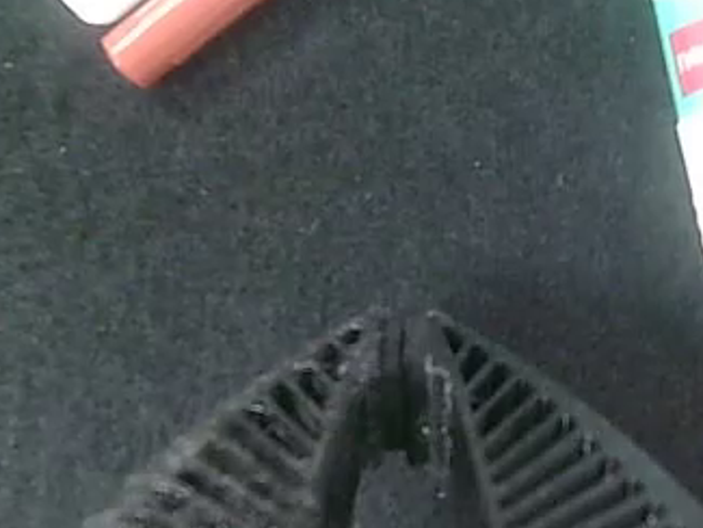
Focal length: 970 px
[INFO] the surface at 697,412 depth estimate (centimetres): 13.4
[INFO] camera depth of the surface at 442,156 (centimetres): 14.1
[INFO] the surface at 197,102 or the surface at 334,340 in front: surface at 334,340
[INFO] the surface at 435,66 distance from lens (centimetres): 14.2
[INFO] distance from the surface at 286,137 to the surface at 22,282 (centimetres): 4.3
